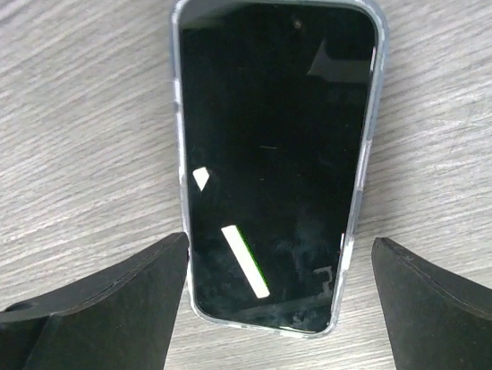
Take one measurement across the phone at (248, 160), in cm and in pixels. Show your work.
True size ≈ 7.6 cm
Edges: (178, 158), (366, 164)
Apparent size = √((366 − 178)² + (164 − 158)²) = 188 px
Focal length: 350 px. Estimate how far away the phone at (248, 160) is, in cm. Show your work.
Depth = focal length × true size / apparent size = 350 × 7.6 / 188 = 14.1 cm
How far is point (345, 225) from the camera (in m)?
0.147
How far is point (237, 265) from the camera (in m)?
0.163
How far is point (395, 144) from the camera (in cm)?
13.9
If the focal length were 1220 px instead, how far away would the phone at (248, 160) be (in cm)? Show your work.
Depth = focal length × true size / apparent size = 1220 × 7.6 / 188 = 49.3 cm
